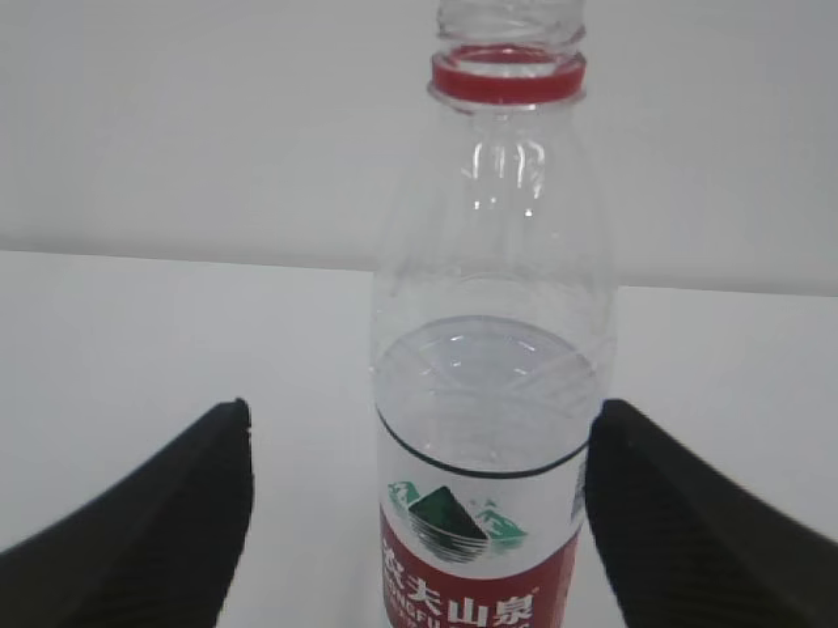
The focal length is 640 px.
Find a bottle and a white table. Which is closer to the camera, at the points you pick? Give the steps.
Bottle: at (491, 393), depth ≈ 14.7 cm
White table: at (156, 340), depth ≈ 39.0 cm
Compare the depths: 14.7 < 39.0
Answer: bottle
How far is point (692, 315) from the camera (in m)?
0.410
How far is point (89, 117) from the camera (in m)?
0.429
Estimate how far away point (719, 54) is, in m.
0.365
